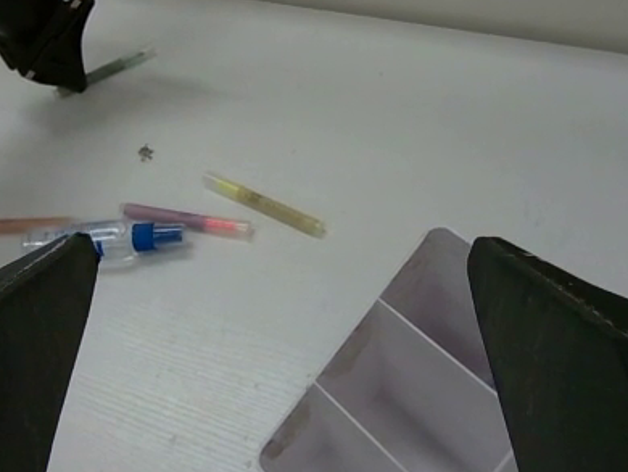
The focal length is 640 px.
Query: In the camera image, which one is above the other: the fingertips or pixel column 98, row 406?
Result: The fingertips
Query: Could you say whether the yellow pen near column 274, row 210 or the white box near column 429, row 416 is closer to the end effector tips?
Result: The white box
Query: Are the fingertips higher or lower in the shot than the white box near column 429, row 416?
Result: Higher
